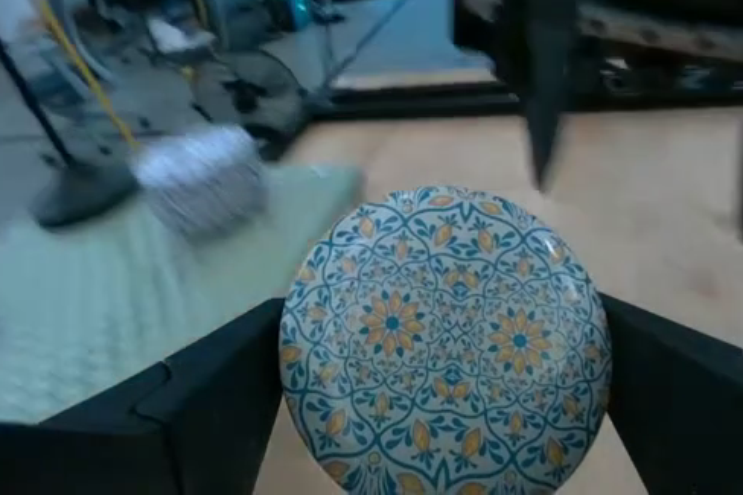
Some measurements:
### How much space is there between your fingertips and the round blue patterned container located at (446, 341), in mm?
24 millimetres

